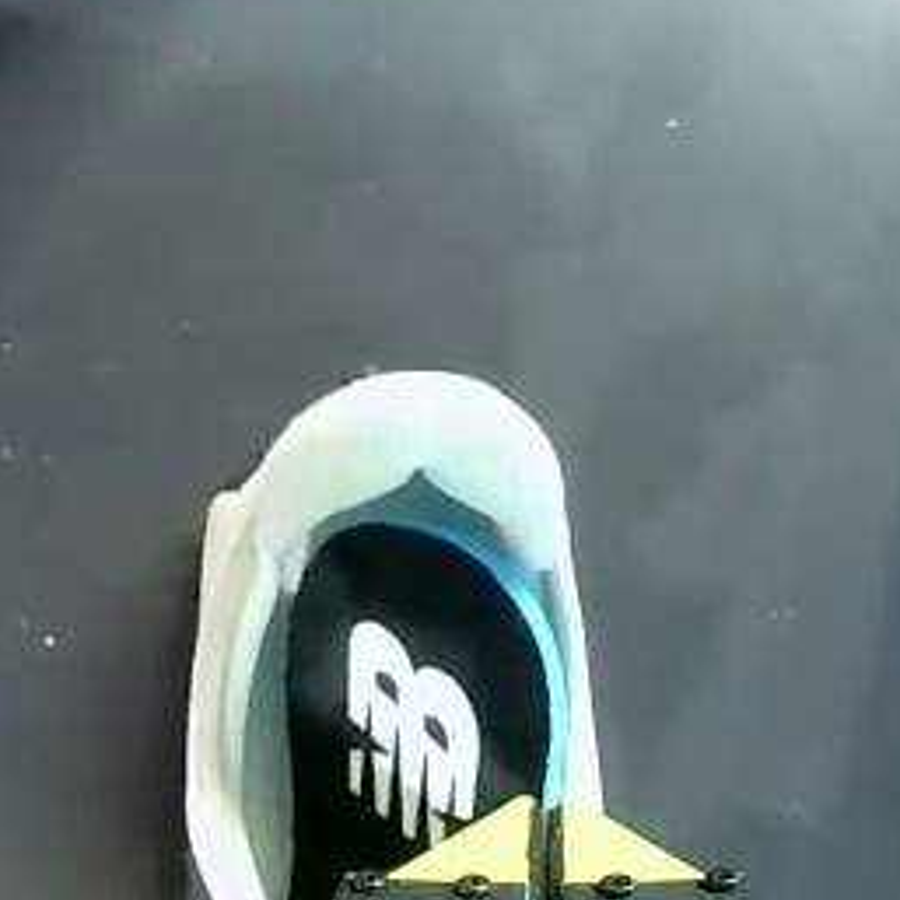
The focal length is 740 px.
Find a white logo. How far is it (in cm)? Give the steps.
Position in the image: (414, 719)
Edges: (362, 731), (478, 731)
Size in the image = 478 - 362 = 116 px
Physical size ~ 2.2 cm
Depth = focal length * physical size / size in the image = 740 * 2.2 / 116 = 14.0 cm
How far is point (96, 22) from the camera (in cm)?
20.0
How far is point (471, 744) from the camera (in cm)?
13.0
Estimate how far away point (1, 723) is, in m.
0.172
